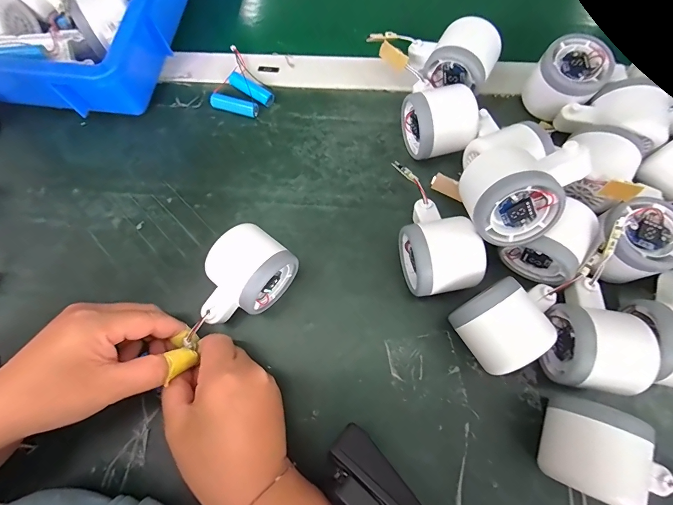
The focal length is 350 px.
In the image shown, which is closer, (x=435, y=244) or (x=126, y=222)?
(x=435, y=244)

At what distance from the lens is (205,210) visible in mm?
340

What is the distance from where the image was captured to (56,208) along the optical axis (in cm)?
34.5

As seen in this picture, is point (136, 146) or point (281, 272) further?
point (136, 146)

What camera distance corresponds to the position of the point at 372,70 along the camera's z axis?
1.223 ft

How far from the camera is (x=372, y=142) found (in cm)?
35.6

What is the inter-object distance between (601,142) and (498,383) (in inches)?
8.34

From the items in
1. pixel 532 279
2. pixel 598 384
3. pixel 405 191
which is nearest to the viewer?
pixel 598 384

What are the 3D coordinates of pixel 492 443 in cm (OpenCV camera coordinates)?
(12.0, 14.7, 26.9)

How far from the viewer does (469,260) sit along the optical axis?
0.26 metres

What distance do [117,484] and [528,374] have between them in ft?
1.10

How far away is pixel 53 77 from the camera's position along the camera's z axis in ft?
1.01

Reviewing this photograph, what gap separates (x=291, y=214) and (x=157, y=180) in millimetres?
143

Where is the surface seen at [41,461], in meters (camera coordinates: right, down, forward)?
(-0.233, 0.165, 0.275)

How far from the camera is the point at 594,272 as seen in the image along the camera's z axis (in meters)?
0.27

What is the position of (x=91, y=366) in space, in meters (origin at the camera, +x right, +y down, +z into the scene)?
(-0.159, 0.074, 0.226)

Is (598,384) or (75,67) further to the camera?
(75,67)

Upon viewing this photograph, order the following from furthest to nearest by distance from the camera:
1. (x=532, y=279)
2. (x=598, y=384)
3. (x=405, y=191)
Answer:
(x=405, y=191), (x=532, y=279), (x=598, y=384)

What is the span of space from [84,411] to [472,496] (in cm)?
27.7

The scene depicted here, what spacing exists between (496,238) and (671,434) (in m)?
0.20

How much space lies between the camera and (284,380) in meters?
0.29

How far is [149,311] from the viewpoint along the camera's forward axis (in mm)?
269

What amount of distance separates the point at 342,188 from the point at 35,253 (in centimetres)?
30.0
